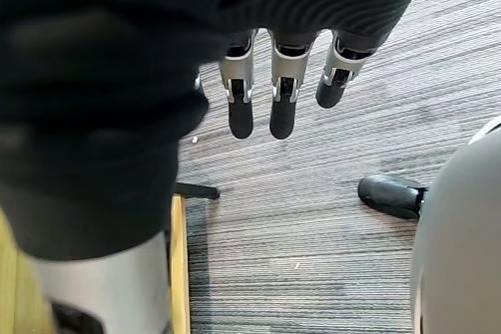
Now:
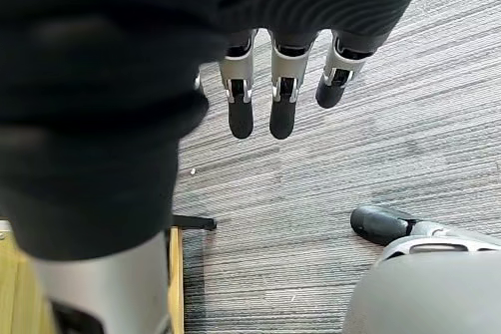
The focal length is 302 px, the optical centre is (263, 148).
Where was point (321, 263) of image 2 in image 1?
[326, 232]
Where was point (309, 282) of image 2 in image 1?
[314, 250]
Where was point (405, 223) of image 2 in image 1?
[415, 192]
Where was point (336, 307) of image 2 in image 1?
[341, 275]
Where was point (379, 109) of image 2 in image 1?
[391, 73]
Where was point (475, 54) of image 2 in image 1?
[496, 13]
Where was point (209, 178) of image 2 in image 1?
[211, 147]
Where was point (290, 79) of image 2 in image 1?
on the gripper
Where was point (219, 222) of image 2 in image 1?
[222, 191]
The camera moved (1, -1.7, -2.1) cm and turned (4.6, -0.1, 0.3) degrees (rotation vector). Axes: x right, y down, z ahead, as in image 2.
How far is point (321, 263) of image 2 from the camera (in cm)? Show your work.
Same point in image 1: (326, 232)
Lens distortion: small
Without the rotation = (326, 232) rotated by (-4.6, 0.1, -0.3) degrees = (329, 258)
Parallax in x = 329 - 321 = 8 px, too small to triangulate
Depth ≈ 57.3 cm
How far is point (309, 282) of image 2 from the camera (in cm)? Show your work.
Same point in image 1: (314, 250)
Lens distortion: small
Without the rotation = (314, 250) rotated by (-4.6, 0.1, -0.3) degrees = (317, 278)
Parallax in x = 317 - 309 = 8 px, too small to triangulate
Depth ≈ 57.5 cm
